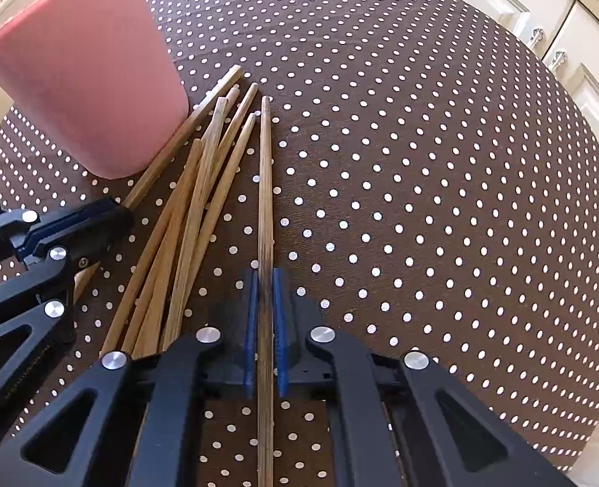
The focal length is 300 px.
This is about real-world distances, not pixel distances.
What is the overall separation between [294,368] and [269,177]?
3.59 inches

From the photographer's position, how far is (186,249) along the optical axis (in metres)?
0.126

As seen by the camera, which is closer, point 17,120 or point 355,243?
point 355,243

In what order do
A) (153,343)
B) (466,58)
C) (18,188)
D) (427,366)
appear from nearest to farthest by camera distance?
1. (427,366)
2. (153,343)
3. (18,188)
4. (466,58)

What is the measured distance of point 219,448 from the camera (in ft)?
0.358

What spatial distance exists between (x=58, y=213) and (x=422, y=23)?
0.882ft

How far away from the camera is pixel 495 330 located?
0.122m

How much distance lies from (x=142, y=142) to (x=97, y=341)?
10.2cm

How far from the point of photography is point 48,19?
1.80 inches

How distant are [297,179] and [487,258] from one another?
10.4 centimetres

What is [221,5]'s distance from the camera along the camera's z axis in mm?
180

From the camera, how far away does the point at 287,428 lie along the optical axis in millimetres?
113

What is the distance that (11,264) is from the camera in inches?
5.02

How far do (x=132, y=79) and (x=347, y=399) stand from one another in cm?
13.1

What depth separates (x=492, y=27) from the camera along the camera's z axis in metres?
0.180

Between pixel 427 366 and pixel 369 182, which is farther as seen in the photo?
pixel 369 182

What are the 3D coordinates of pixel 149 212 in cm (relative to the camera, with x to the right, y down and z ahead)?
(-7.4, -1.4, 13.6)

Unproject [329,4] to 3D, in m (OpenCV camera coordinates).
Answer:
(0.030, -0.182, 0.178)

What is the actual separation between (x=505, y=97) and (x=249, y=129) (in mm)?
179

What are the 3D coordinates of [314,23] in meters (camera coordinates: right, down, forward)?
(0.015, -0.152, 0.171)

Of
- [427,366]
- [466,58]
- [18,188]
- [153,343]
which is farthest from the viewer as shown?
[466,58]

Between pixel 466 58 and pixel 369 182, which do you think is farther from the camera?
pixel 466 58

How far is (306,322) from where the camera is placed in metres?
0.092
